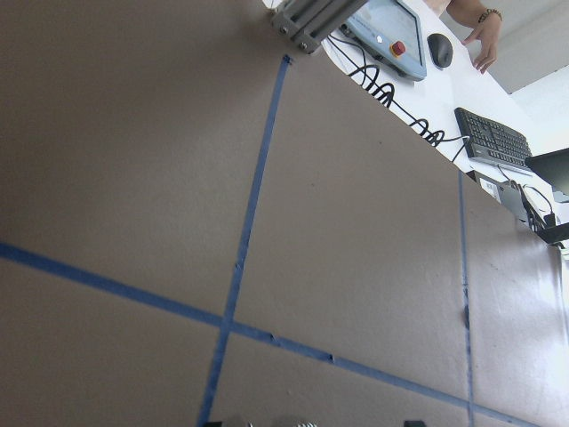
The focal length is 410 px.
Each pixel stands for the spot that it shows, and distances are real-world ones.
[INFO] the spot at 468,256 ↔ the spot at 2,57 distance: 62.1 centimetres
[INFO] depth of the spot at 282,195: 43.8 centimetres
[INFO] the spot at 468,256 vs the spot at 2,57 nearer: The spot at 2,57
[INFO] the spot at 233,59 range from camera: 46.5 centimetres
[INFO] the spot at 253,205 camera depth: 40.8 centimetres
[INFO] depth of the spot at 153,222: 33.8 centimetres
